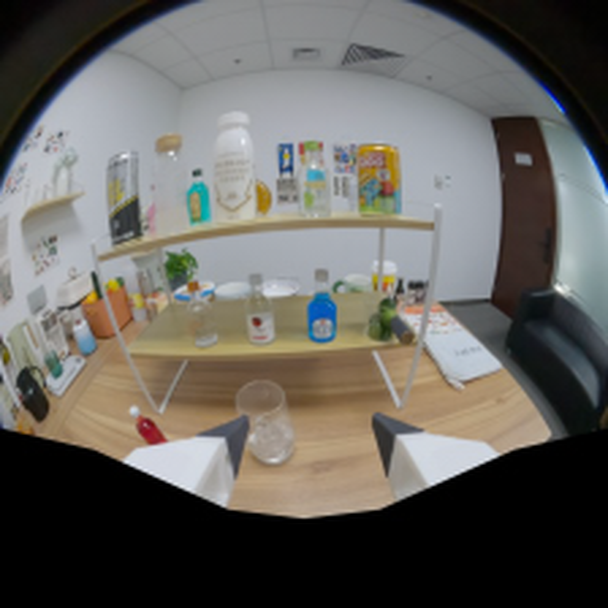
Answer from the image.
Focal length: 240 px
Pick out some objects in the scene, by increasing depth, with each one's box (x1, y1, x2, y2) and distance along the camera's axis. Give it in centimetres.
- white bottle: [214, 111, 258, 223], 22.5 cm
- yellow drink can: [358, 144, 402, 214], 22.7 cm
- clear glass bottle: [152, 133, 190, 236], 22.9 cm
- black silver can: [106, 152, 141, 244], 24.0 cm
- clear glass bottle: [301, 141, 331, 217], 24.8 cm
- clear drinking glass: [236, 380, 293, 464], 26.3 cm
- small red bottle: [130, 404, 168, 445], 27.7 cm
- clear glass bottle: [187, 280, 217, 347], 30.7 cm
- clear glass bottle: [244, 274, 274, 345], 30.9 cm
- small teal bottle: [307, 269, 337, 342], 31.3 cm
- small teal bottle: [187, 168, 212, 225], 34.7 cm
- two-tier shelf rack: [90, 204, 442, 413], 36.3 cm
- white book: [402, 307, 502, 383], 47.5 cm

